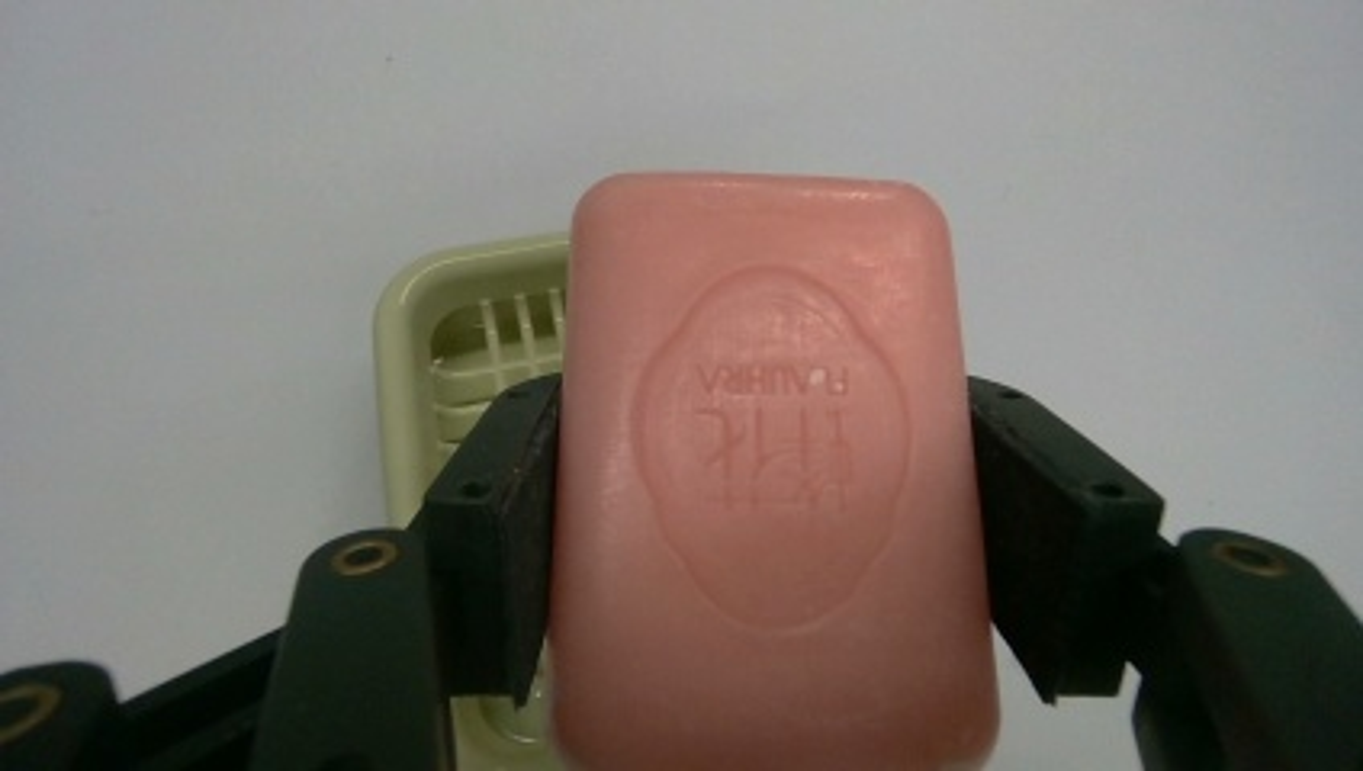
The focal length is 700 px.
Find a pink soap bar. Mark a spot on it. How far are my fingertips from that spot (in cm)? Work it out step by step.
Where the fingertips would meet: pixel (741, 432), depth ≈ 11.4 cm
Pink soap bar: pixel (769, 618), depth ≈ 6.9 cm
Forward = object depth − fingertip depth = 6.9 − 11.4 = -4.5 cm
Right of the fingertips ≈ -0.1 cm
Down from the fingertips ≈ 1.6 cm
Total distance = √(forward² + right² + down²) = √((-4.5)² + (-0.1)² + 1.6²) = 4.8 cm
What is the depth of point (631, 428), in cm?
7.3
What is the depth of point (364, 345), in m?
0.191
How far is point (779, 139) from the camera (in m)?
0.234
